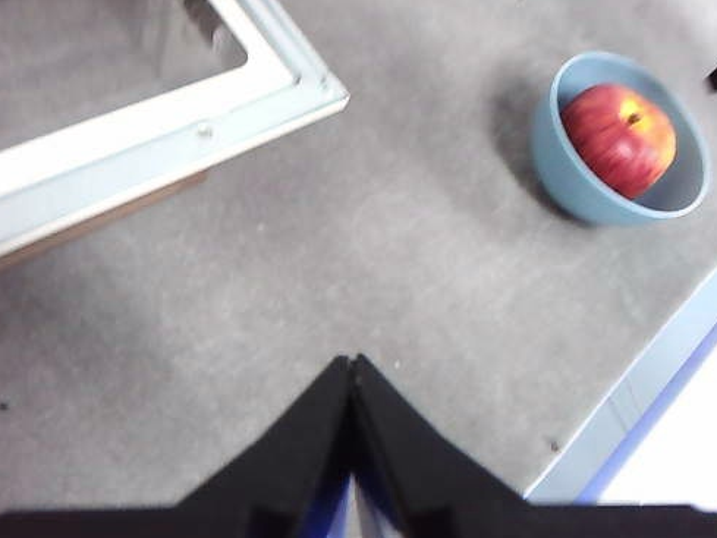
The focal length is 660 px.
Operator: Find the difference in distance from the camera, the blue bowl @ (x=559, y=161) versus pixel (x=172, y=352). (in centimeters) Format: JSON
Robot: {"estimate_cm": 10.0}
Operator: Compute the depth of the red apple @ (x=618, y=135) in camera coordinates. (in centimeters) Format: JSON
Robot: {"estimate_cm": 41.4}
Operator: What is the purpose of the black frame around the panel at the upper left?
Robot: The frame around the panel at the upper left is white, not black, and its purpose is not evident from the photo.
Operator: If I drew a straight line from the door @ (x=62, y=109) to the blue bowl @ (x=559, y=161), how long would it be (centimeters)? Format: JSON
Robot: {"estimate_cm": 28.7}
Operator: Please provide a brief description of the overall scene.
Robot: A mottled grey surface holds a blue bowl containing a red and yellow fruit that resembles an apple. A white-framed panel with a window extends over the surface at the upper left. Dark gripper parts are visible along the bottom edge of the view.
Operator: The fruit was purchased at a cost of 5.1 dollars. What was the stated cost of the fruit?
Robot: 5.1 dollars
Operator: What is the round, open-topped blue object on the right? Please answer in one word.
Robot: Bowl
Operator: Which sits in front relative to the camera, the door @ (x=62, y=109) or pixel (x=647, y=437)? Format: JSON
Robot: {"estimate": "door @ (x=62, y=109)"}
